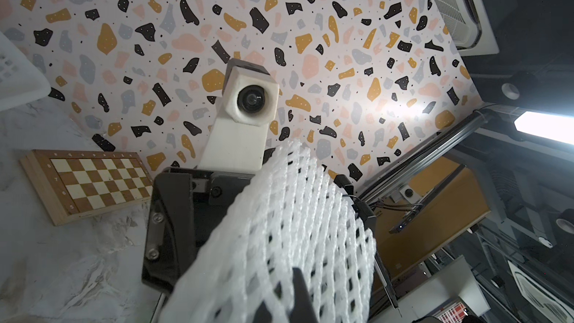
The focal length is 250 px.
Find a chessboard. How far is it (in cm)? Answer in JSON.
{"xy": [86, 183], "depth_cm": 44.4}
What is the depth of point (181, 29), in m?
0.60
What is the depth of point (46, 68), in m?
0.56
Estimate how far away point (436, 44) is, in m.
0.73
